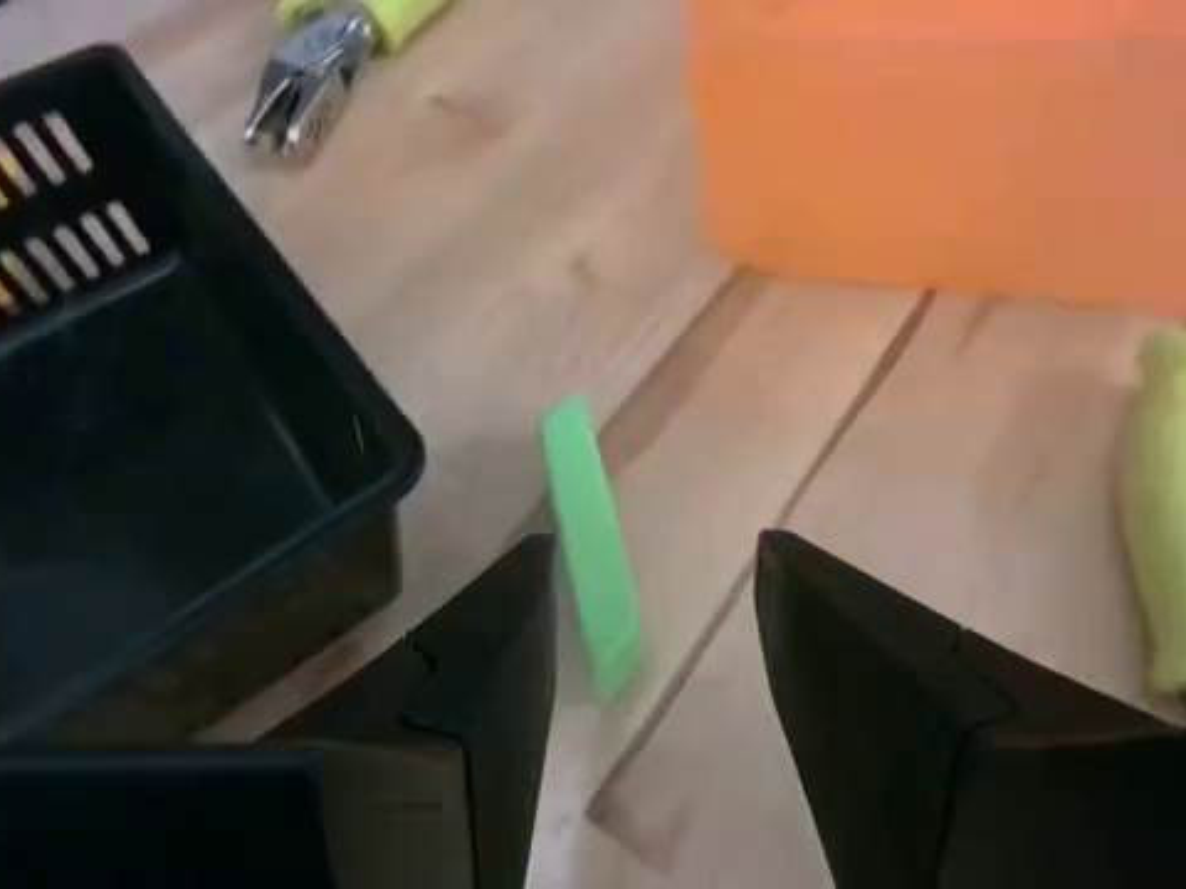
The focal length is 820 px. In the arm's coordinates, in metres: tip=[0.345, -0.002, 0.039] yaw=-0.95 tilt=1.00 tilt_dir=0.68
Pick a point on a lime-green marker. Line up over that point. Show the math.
Lime-green marker: pixel (594, 574)
Spot straight below the gripper: (678, 703)
Offset right in the picture ≈ -0.014 m
Offset up in the picture ≈ 0.015 m
Picture right, in the arm's axes = (cos(yaw), sin(yaw)) = (cos(-0.95), sin(-0.95)) = (0.582, -0.813)
Picture up, in the arm's axes = (-sin(yaw), cos(yaw)) = (0.813, 0.582)
Move = offset right × picture right + offset up × picture up = -0.014 × (0.582, -0.813) + 0.015 × (0.813, 0.582) = (0.004, 0.020) m
New position = tip + move = (0.345, -0.002) + (0.004, 0.020) = (0.349, 0.018) m
Distance to move = √(0.004² + 0.020²) = 0.02040 m
Lined up to begin with (within 0.02 m)? 0.02040 ≥ 0.02, so no
